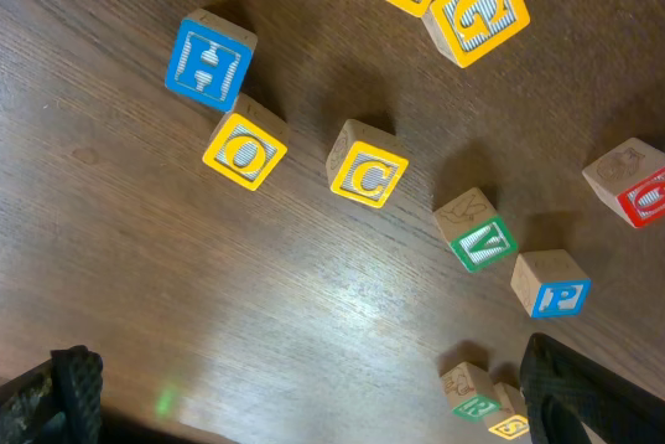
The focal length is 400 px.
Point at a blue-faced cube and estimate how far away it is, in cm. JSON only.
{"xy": [550, 283], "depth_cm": 24.2}
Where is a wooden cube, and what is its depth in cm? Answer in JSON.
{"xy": [365, 168], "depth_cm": 19.6}
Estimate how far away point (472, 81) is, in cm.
20.2
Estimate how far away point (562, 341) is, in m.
0.32
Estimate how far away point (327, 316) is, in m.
0.30
